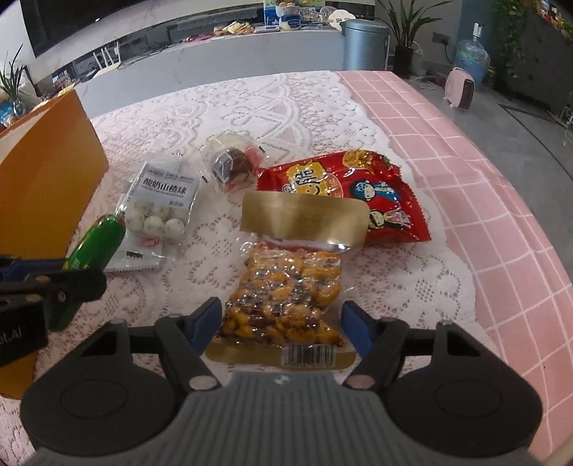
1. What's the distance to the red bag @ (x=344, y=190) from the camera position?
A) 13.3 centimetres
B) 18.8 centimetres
B) 18.8 centimetres
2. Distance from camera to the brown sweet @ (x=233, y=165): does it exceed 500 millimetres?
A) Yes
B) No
B) No
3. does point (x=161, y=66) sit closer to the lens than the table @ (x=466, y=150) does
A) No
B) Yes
A) No
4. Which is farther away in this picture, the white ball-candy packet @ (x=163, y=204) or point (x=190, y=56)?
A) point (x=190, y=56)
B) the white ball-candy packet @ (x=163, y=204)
A) point (x=190, y=56)
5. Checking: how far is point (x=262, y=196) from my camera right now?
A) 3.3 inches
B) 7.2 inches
B) 7.2 inches
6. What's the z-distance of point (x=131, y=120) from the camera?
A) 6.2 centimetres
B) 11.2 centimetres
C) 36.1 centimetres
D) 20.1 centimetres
C) 36.1 centimetres
